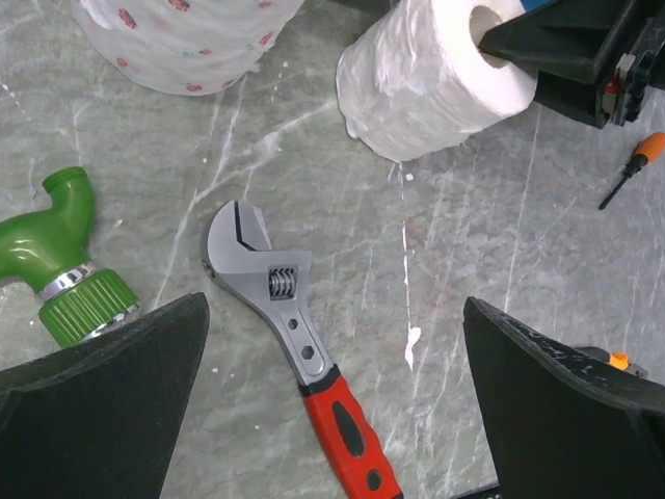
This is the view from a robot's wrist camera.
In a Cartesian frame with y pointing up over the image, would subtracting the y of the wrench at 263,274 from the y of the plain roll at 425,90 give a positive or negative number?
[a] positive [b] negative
a
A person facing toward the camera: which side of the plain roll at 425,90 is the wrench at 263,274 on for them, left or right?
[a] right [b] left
a
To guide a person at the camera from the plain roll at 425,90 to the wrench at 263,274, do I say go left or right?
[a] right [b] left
b
